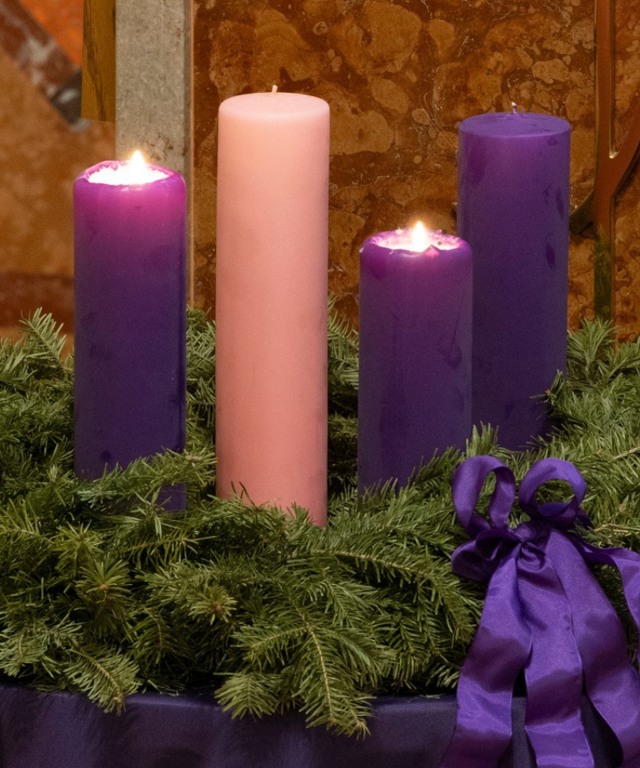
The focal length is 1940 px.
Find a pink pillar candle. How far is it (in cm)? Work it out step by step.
Pixel: (274, 300)
Opposite edges: (270, 95), (277, 505)
Size in pixels = √((277 − 270)² + (505 − 95)²) = 410 px
Real size ≈ 27.8 cm
Distance from the camera = focal length × real size ÷ size in pixels = 1940 × 27.8 ÷ 410 = 131.5 cm
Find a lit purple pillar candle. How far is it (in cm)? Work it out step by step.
Pixel: (129, 314)
Opposite edges: (131, 161), (165, 504)
Size in pixels = √((165 − 131)² + (504 − 161)²) = 345 px
Real size ≈ 22.9 cm
Distance from the camera = focal length × real size ÷ size in pixels = 1940 × 22.9 ÷ 345 = 128.8 cm
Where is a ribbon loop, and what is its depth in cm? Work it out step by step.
Pixel: (475, 525)
Opposite edges: (478, 581), (485, 456)
Size in pixels = √((485 − 478)² + (581 − 456)²) = 125 px
Real size ≈ 8.1 cm
Distance from the camera = focal length × real size ÷ size in pixels = 1940 × 8.1 ÷ 125 = 125.7 cm
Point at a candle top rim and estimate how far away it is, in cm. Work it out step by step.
Pixel: (514, 124)
Opposite edges: (460, 124), (570, 126)
Size in pixels = √((570 − 460)² + (126 − 124)²) = 110 px
Real size ≈ 8.1 cm
Distance from the camera = focal length × real size ÷ size in pixels = 1940 × 8.1 ÷ 110 = 142.9 cm
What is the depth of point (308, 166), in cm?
129.9
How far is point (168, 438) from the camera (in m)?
1.307
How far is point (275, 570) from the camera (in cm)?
124.8
